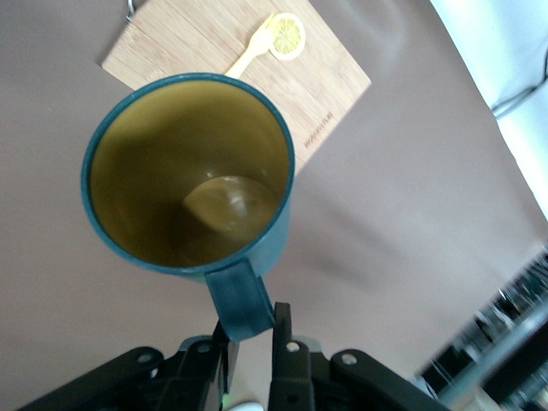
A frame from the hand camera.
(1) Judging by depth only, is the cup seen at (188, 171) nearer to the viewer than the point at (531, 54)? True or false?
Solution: true
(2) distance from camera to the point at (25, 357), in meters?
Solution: 0.572 meters
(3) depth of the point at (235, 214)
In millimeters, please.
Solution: 214 millimeters
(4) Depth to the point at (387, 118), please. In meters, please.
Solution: 0.622 meters
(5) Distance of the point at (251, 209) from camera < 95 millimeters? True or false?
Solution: false
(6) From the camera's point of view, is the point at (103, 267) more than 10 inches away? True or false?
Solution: true
